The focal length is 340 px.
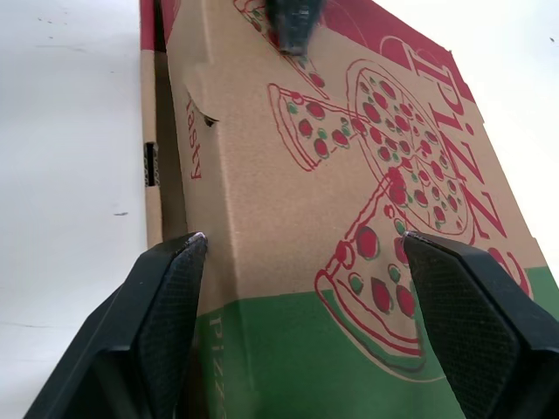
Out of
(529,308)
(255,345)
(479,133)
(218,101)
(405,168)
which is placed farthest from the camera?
(479,133)

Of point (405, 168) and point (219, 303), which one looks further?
point (405, 168)

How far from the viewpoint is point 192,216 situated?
11.1 centimetres

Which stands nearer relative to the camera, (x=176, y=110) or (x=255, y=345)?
(x=255, y=345)

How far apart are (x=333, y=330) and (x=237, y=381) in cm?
3.0

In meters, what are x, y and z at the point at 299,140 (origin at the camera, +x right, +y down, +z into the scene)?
(0.007, -0.024, 0.120)

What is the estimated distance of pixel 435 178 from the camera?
170 millimetres

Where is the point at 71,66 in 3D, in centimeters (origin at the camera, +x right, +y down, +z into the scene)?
(-10.9, -7.4, 17.7)

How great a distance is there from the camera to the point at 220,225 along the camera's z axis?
0.314 feet

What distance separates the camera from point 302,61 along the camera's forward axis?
5.51 inches

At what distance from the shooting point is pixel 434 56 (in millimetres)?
235

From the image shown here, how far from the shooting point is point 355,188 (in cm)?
12.8

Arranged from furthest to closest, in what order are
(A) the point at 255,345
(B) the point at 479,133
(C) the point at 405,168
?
1. (B) the point at 479,133
2. (C) the point at 405,168
3. (A) the point at 255,345

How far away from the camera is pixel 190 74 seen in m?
0.113

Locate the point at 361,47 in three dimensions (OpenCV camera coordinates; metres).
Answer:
(0.042, -0.084, 0.176)

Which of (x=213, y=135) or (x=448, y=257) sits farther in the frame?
(x=213, y=135)

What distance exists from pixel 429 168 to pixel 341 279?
9.5cm

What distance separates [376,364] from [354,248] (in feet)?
0.118

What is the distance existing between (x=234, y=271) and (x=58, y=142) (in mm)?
127

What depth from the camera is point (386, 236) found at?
12.7 centimetres

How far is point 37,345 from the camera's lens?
0.431 ft

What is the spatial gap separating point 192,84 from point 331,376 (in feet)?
0.321

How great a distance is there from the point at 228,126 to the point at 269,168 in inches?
0.71
